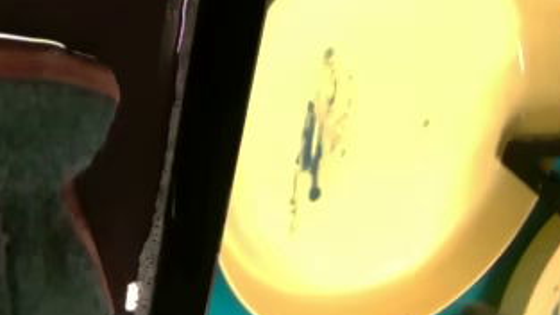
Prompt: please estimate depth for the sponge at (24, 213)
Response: 16.7 centimeters.

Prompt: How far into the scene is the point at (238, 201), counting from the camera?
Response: 23.3 centimeters.

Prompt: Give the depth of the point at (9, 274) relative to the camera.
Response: 17.0 centimeters.

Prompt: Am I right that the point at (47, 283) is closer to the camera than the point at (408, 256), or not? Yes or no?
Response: Yes.

